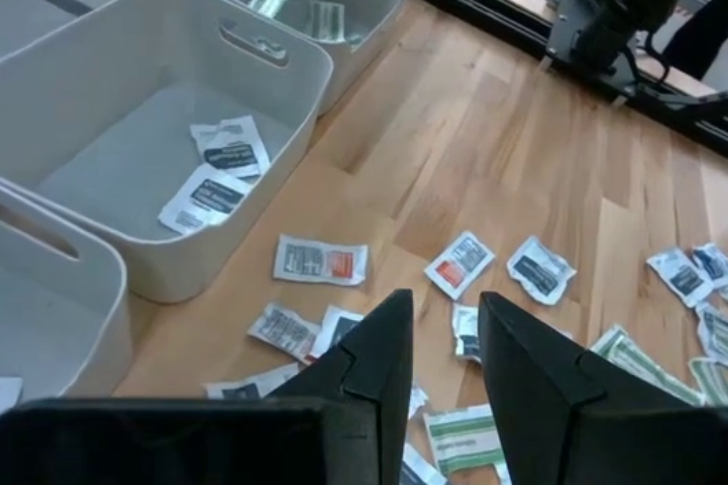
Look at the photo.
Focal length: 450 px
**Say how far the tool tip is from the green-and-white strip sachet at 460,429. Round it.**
19 centimetres.

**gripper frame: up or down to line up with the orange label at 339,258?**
In the gripper's frame, the vertical direction toward the orange label at 339,258 is down.

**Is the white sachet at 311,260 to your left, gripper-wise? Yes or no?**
yes

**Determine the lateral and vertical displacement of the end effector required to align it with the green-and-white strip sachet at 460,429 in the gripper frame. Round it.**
Move 2 centimetres to the right and 15 centimetres down.

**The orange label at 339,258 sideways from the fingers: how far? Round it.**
Estimate: 6 centimetres to the left.

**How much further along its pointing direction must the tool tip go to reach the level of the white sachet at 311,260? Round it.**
19 centimetres or so.

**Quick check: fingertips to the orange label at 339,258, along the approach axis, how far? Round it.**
About 20 centimetres, forward only.

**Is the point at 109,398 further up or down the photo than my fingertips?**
In the photo, the point at 109,398 appears further down.

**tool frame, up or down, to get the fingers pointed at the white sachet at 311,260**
To aim directly at the white sachet at 311,260, the end effector must shift, in its own frame, down.

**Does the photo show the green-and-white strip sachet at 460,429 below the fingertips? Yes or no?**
Yes.

